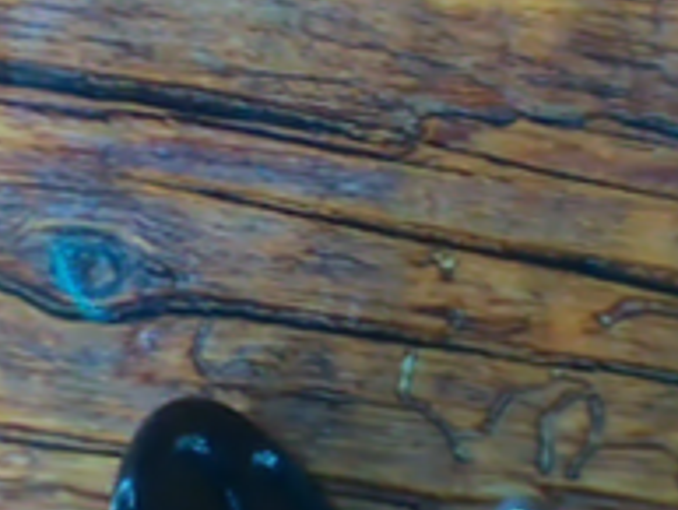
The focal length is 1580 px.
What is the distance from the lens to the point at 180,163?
41.4cm

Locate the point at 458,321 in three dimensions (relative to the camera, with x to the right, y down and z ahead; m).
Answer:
(0.032, 0.018, 0.433)

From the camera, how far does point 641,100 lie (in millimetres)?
428

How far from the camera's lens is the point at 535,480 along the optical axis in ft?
1.459

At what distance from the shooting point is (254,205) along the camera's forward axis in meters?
0.419

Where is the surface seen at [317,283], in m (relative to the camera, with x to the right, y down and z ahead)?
(-0.006, 0.008, 0.426)

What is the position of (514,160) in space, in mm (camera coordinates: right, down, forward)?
(47, -25, 426)

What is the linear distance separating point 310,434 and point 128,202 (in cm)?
8.1

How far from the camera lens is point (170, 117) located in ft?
1.350

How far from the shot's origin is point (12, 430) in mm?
422

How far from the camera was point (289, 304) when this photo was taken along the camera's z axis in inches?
16.75

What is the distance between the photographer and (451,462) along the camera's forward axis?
440 mm

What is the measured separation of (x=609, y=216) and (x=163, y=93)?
0.409 feet

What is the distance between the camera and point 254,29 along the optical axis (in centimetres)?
41.0
